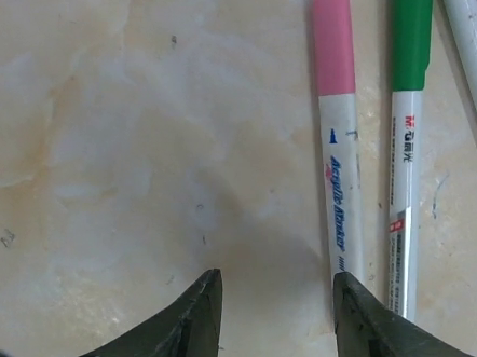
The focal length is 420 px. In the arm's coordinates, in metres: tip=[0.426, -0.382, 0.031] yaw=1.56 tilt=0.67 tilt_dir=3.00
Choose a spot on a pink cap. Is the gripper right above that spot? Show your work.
Pink cap: pixel (332, 33)
Where the gripper would land: (277, 274)
Error right in the picture ≈ 0.017 m
Error up in the picture ≈ 0.082 m
Picture right, in the arm's axes = (cos(yaw), sin(yaw)) = (cos(1.56), sin(1.56)) = (0.011, 1.000)
Picture up, in the arm's axes = (-sin(yaw), cos(yaw)) = (-1.000, 0.011)
Move = error right · picture right + error up · picture up = 0.017 · (0.011, 1.000) + 0.082 · (-1.000, 0.011) = (-0.082, 0.018) m
New position = tip + move = (0.426, -0.382) + (-0.082, 0.018) = (0.344, -0.364) m
Distance to move = √((-0.082)² + 0.018²) = 0.084 m
Lined up (within 0.02 m)? 0.084 ≥ 0.02, so no
